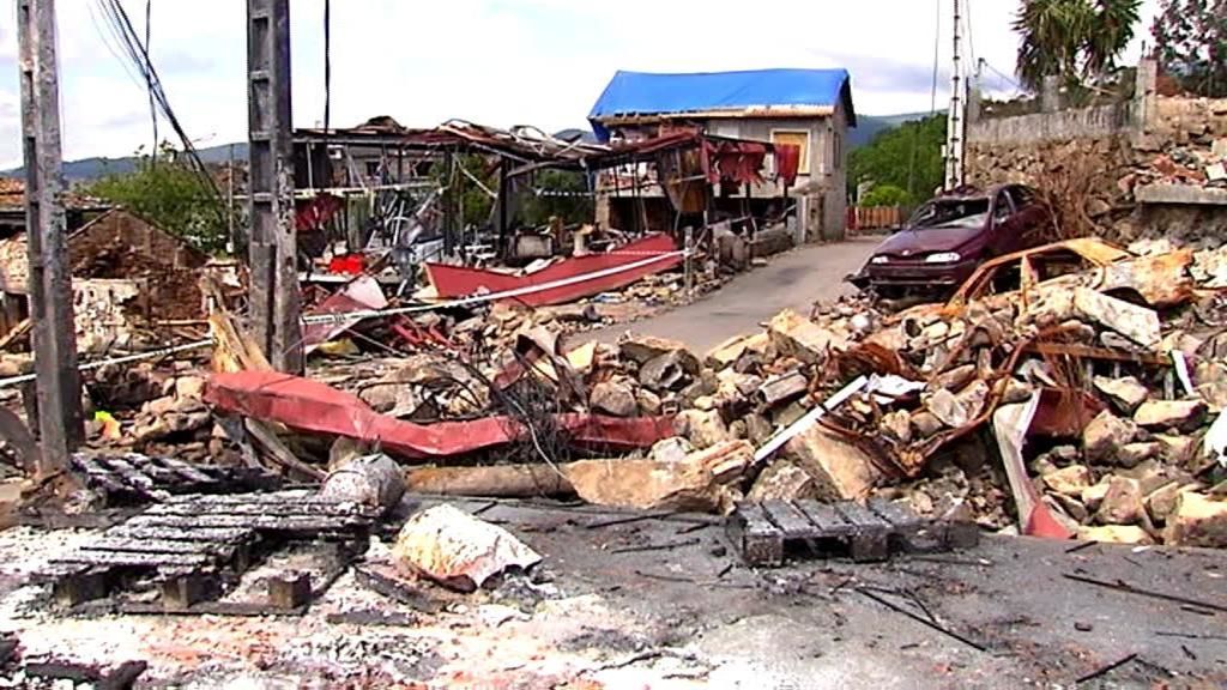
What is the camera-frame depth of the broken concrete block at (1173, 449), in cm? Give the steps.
Edge pixels: (1158, 443), (1198, 443)
Physical size across the view ≈ 29.0 cm
Size in the image = 1198 − 1158 = 40 px
Focal length ≈ 1150 px
Depth = focal length × physical size ÷ size in the image = 1150 × 29.0 ÷ 40 = 833.8 cm
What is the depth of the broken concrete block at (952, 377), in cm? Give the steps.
Edge pixels: (928, 388), (975, 367)
Physical size across the view ≈ 41.8 cm
Size in the image = √((975 − 928)² + (388 − 367)²) = 51 px
Depth = focal length × physical size ÷ size in the image = 1150 × 41.8 ÷ 51 = 942.5 cm
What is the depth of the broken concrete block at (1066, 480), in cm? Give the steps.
Edge pixels: (1044, 486), (1092, 477)
Physical size across the view ≈ 35.5 cm
Size in the image = √((1092 − 1044)² + (486 − 477)²) = 49 px
Depth = focal length × physical size ÷ size in the image = 1150 × 35.5 ÷ 49 = 833.2 cm
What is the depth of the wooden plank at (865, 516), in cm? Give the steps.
Edge pixels: (833, 505), (890, 528)
Physical size across the view ≈ 33.1 cm
Size in the image = √((890 − 833)² + (528 − 505)²) = 61 px
Depth = focal length × physical size ÷ size in the image = 1150 × 33.1 ÷ 61 = 624.0 cm
